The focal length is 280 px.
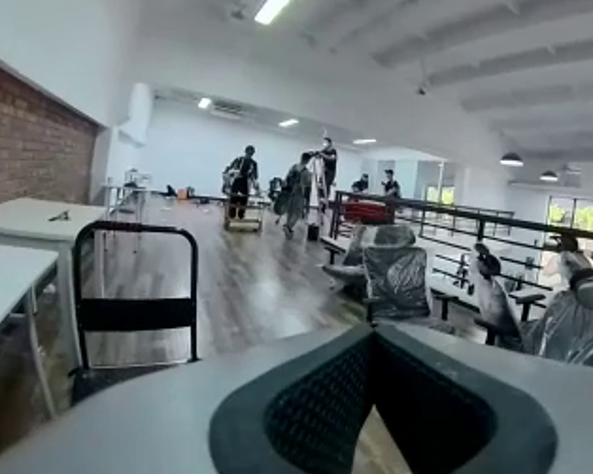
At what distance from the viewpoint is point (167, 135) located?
5609 millimetres

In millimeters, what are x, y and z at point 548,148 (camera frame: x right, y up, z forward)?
(5252, 1748, 4327)

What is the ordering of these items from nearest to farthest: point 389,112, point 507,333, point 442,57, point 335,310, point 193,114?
point 507,333
point 335,310
point 442,57
point 389,112
point 193,114

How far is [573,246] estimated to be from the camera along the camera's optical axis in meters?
1.419

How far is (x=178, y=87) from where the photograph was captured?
3546 millimetres

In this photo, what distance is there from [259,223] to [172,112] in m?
2.948

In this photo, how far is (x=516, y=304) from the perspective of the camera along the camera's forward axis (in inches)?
70.00

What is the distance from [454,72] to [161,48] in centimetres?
484.2

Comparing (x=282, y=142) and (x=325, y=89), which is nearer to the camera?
(x=325, y=89)

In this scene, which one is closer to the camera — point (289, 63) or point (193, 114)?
point (289, 63)

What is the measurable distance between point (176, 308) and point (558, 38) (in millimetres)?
5185

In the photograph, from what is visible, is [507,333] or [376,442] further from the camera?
[507,333]

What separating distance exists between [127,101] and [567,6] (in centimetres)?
555.6

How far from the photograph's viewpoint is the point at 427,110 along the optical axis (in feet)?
16.618

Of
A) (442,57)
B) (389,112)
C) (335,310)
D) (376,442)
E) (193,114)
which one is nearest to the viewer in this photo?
(376,442)

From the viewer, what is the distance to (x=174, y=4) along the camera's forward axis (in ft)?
10.345

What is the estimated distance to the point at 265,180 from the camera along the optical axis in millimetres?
6351

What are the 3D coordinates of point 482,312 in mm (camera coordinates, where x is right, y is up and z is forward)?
(1190, -545, 1627)

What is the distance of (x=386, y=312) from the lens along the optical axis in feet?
6.566

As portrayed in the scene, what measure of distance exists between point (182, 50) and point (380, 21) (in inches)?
108.10

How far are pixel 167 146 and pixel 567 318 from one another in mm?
6551

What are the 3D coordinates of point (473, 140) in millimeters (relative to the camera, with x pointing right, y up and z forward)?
(4100, 2215, 5583)

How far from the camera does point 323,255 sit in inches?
170.53
